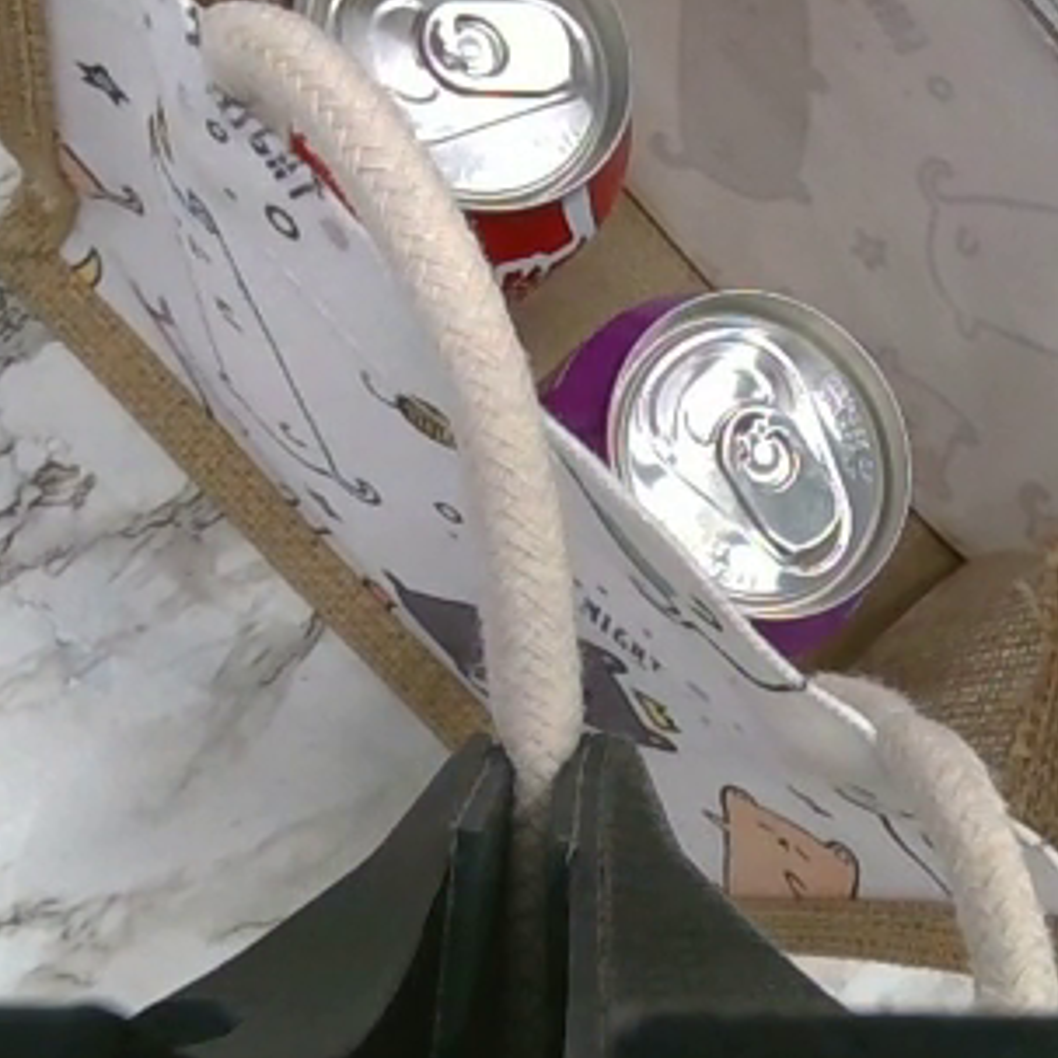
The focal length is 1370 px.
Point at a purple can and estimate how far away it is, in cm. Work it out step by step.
Position in the image: (731, 406)
Opposite edges: (637, 307), (883, 565)
Apparent span = sqrt((883 - 637)^2 + (565 - 307)^2) = 356 px
Actual span ≈ 5.7 cm
Depth = focal length * actual span / apparent span = 1370 * 5.7 / 356 = 21.9 cm
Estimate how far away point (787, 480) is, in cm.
21.9
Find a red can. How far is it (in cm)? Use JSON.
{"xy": [469, 5], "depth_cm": 21.1}
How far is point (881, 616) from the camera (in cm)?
34.1
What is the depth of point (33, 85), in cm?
22.0
